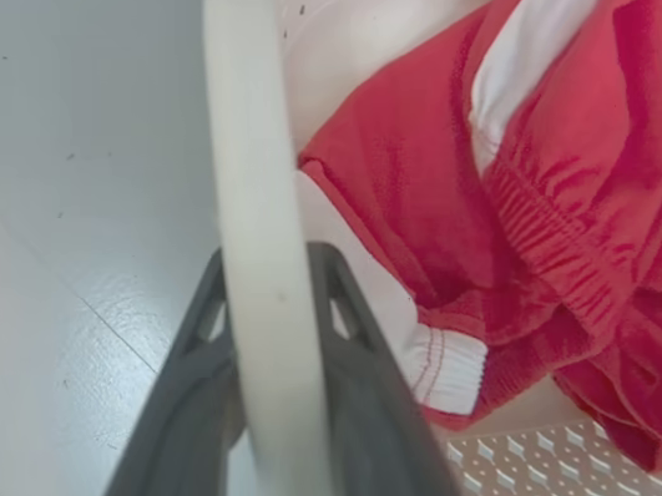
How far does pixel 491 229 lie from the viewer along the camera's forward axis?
0.206 m

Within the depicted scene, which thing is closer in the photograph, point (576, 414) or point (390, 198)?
point (390, 198)

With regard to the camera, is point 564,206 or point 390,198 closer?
point 564,206

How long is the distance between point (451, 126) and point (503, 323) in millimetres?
69

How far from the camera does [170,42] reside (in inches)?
8.36

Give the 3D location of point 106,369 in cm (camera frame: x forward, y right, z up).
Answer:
(22.8, -8.4, -4.5)

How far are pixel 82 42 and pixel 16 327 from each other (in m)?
0.107

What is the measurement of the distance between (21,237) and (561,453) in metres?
0.211

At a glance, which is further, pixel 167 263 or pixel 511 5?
pixel 167 263

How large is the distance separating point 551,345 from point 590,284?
39mm

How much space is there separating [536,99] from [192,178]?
0.400 feet

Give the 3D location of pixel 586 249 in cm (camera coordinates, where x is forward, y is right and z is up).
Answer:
(17.6, 7.1, 0.0)

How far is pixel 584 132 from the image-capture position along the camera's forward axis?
6.60 inches

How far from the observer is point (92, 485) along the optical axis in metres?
0.235

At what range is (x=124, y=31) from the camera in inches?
8.20

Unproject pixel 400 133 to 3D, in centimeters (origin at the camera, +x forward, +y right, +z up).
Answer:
(20.8, 2.3, 3.9)

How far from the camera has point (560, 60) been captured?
0.173 m

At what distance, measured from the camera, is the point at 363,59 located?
0.218 meters

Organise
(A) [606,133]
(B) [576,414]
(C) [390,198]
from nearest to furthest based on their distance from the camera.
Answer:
1. (A) [606,133]
2. (C) [390,198]
3. (B) [576,414]

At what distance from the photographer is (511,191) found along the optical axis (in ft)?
0.600

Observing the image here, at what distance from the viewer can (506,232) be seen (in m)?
0.186

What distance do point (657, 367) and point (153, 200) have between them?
0.625 feet

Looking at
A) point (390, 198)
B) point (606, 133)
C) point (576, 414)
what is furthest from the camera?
point (576, 414)
